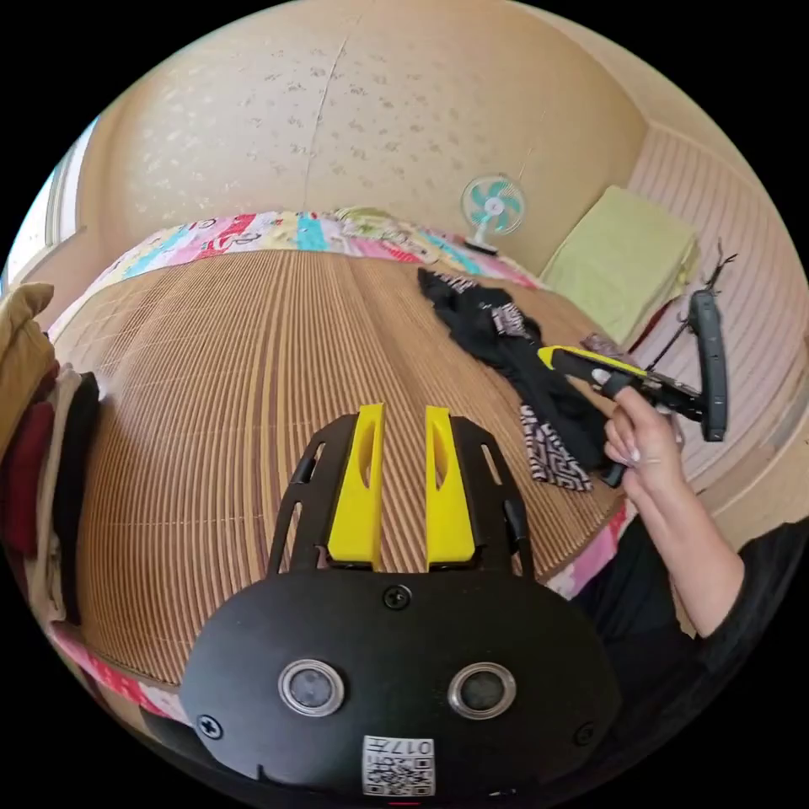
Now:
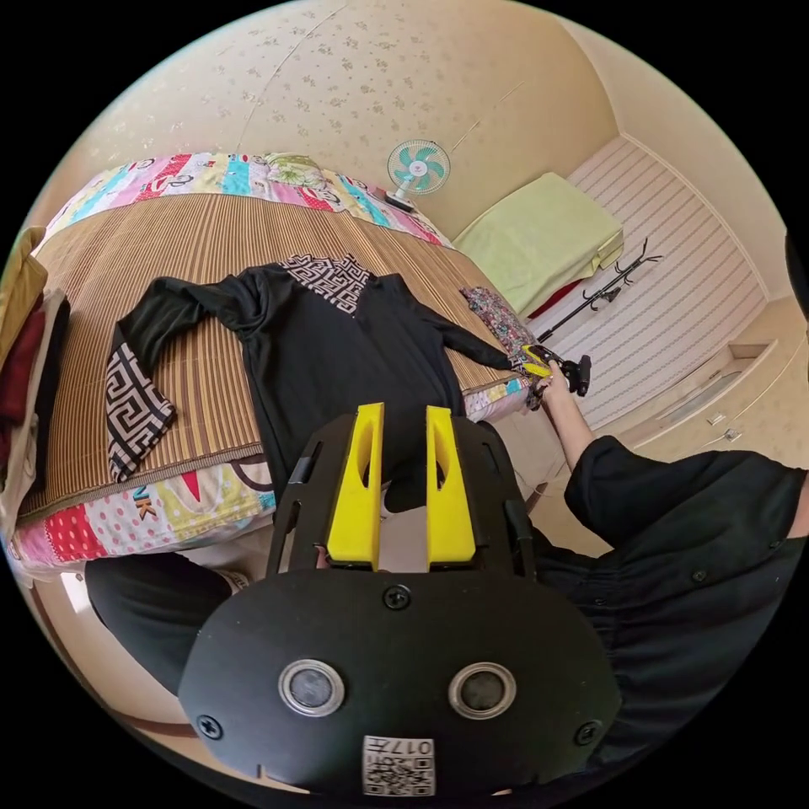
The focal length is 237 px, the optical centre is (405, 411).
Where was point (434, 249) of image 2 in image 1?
[534, 294]
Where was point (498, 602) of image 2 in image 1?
on the gripper
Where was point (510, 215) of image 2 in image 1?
[587, 242]
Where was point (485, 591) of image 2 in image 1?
on the gripper
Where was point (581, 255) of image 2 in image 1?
[668, 273]
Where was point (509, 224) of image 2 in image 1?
[589, 252]
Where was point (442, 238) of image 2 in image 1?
[534, 280]
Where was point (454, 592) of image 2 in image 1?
on the gripper
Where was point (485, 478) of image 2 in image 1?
on the gripper
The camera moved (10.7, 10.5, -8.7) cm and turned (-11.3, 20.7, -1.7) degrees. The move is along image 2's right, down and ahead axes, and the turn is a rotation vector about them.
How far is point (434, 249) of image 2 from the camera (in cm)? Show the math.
Same point in image 1: (534, 294)
Lens distortion: too large to triangulate
Depth by eye ≈ 95.1 cm
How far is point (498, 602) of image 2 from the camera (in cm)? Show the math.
Same point in image 1: it moves with the camera, so can't triangulate
Depth by eye ≈ 4.3 cm
